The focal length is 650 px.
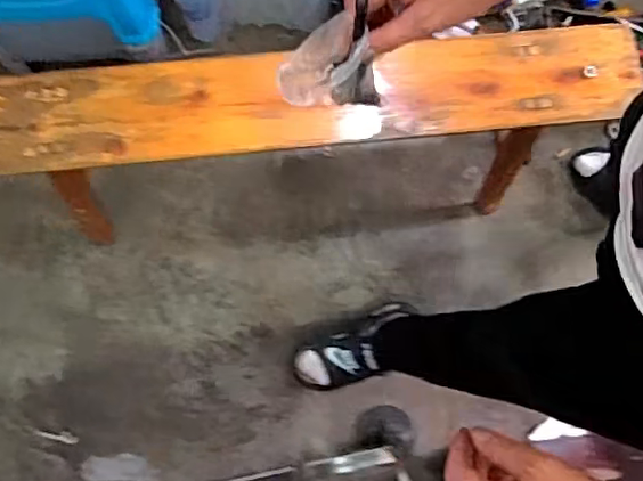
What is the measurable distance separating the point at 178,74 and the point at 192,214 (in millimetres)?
440

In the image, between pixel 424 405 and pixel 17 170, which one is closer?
pixel 17 170

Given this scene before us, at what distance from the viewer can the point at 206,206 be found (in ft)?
4.450

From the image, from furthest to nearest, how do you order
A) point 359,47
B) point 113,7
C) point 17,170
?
point 113,7 → point 17,170 → point 359,47

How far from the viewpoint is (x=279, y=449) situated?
4.370ft

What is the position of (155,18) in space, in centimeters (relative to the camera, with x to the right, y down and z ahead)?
(-32.3, -43.0, 118.8)

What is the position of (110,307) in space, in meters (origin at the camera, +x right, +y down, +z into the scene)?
(-0.434, 0.130, 1.334)

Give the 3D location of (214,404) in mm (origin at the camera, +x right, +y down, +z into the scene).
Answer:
(-217, 317, 1345)

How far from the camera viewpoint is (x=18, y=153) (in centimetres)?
93.6

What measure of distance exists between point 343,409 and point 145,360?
1.347ft

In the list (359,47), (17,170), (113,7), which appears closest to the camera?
(359,47)

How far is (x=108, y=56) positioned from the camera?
131.6cm

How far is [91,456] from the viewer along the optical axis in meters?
1.314

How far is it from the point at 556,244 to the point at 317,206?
0.522 m

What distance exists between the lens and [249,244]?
1363 millimetres

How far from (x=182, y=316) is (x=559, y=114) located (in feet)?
2.663

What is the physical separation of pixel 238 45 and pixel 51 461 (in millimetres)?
932

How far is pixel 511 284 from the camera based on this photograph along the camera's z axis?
1372 millimetres

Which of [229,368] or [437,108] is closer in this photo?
[437,108]

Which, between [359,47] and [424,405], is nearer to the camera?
[359,47]

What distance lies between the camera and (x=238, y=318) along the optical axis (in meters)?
1.343

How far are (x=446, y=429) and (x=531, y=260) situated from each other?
37.6cm

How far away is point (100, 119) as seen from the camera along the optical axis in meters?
0.955
